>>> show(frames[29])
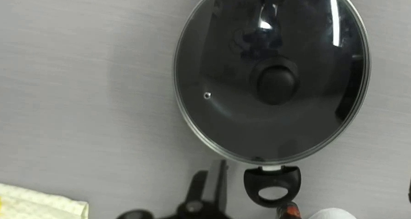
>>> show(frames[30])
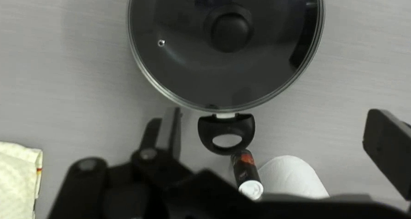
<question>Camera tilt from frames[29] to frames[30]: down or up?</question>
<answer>down</answer>
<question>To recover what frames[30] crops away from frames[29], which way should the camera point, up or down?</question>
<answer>up</answer>
